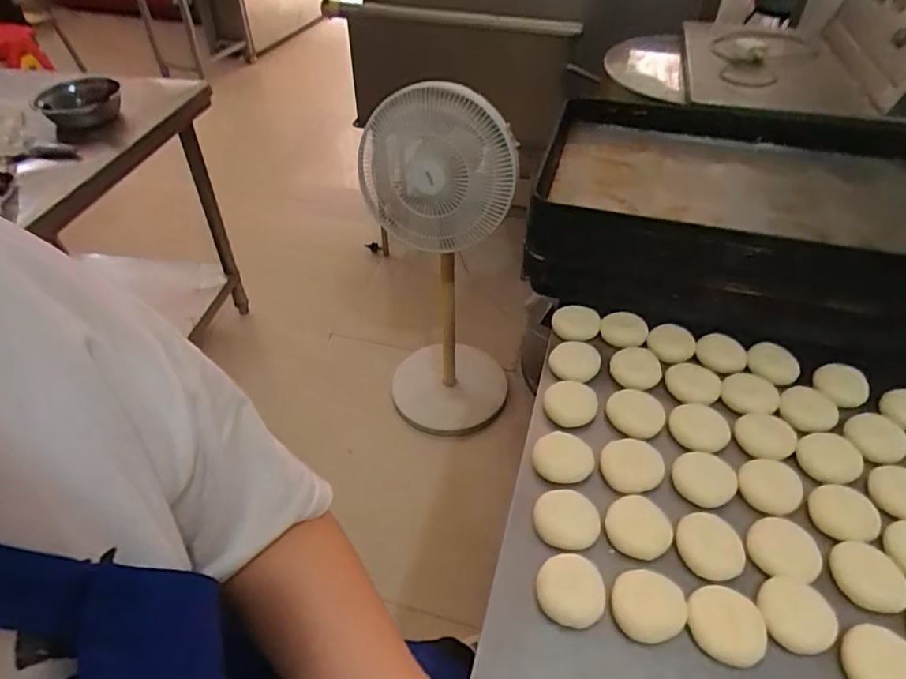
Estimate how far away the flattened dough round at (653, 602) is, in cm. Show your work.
Opposite edges: (610, 606), (687, 606)
Actual size ≈ 7.2 cm
Size in pixels = 687 - 610 = 77 px
Focal length ≈ 570 px
Distance = focal length * actual size / size in pixels = 570 * 7.2 / 77 = 53.3 cm
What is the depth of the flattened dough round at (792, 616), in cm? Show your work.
Opposite edges: (762, 616), (836, 616)
Actual size ≈ 6.9 cm
Size in pixels = 836 - 762 = 74 px
Distance = focal length * actual size / size in pixels = 570 * 6.9 / 74 = 53.1 cm
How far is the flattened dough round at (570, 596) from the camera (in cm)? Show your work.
Opposite edges: (570, 553), (570, 628)
Actual size ≈ 7.3 cm
Size in pixels = 628 - 553 = 75 px
Distance = focal length * actual size / size in pixels = 570 * 7.3 / 75 = 55.5 cm
